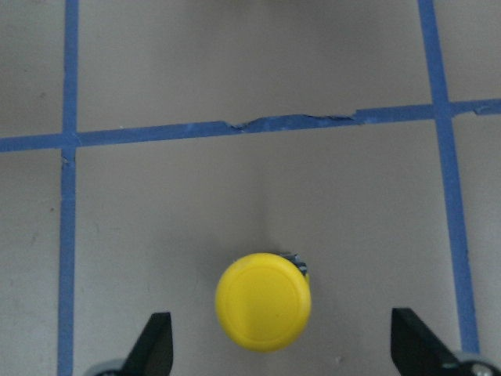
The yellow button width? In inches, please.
approx. 1.8 in
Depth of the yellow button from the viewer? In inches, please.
approx. 6.7 in
